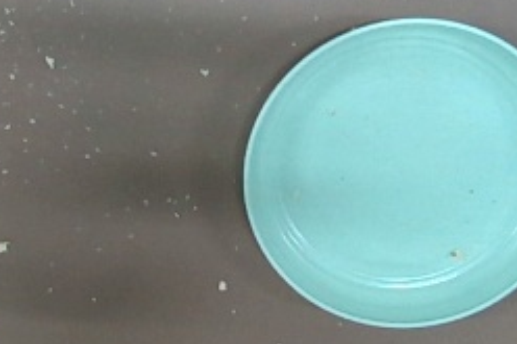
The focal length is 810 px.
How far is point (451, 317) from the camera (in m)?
0.52
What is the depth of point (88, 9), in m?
0.50
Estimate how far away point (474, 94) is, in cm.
48.8
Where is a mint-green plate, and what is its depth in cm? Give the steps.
Location: (411, 172)
Edge pixels: (410, 19), (410, 328)
Apparent span = 328 − 19 = 309 px
True span ≈ 20.0 cm
Depth = focal length × true span / apparent span = 810 × 20.0 / 309 = 52.4 cm
